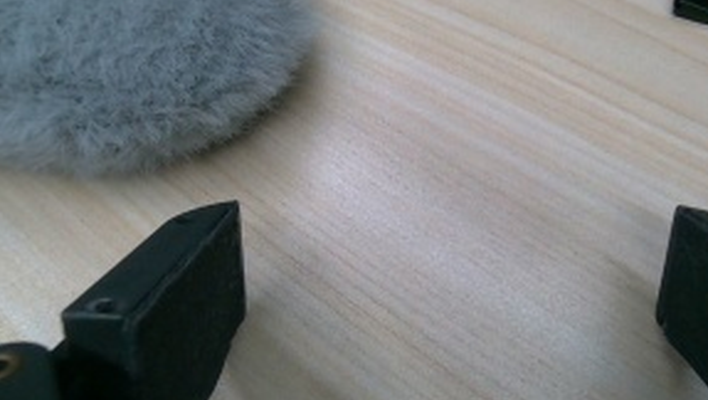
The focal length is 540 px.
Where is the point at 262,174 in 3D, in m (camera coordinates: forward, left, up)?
(0.123, 0.020, 0.006)

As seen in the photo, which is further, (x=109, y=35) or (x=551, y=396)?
(x=109, y=35)

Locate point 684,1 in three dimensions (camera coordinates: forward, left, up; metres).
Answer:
(0.134, -0.088, 0.053)

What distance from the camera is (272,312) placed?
0.353ft

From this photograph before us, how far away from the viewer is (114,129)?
0.116 m

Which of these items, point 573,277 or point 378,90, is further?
point 378,90

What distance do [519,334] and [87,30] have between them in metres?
0.109

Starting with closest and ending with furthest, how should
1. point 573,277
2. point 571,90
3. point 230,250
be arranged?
point 230,250
point 573,277
point 571,90

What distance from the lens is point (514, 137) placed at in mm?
123

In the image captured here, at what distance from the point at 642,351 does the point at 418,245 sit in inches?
1.88

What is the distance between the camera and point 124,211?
4.75 inches

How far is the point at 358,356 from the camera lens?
102 mm

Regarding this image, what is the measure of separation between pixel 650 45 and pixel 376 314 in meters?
0.099

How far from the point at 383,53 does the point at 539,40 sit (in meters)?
0.041

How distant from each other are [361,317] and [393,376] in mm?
13

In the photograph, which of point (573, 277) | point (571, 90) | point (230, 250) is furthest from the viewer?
point (571, 90)

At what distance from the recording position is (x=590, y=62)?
0.430 feet

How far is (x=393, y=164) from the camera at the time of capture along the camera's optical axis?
0.399 feet

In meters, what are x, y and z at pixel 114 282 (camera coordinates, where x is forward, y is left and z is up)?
(0.066, 0.028, -0.010)

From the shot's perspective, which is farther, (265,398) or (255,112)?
(255,112)

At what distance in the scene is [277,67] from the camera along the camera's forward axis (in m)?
0.123

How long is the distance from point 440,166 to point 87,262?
7.7 centimetres

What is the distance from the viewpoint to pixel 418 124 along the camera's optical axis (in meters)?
0.126
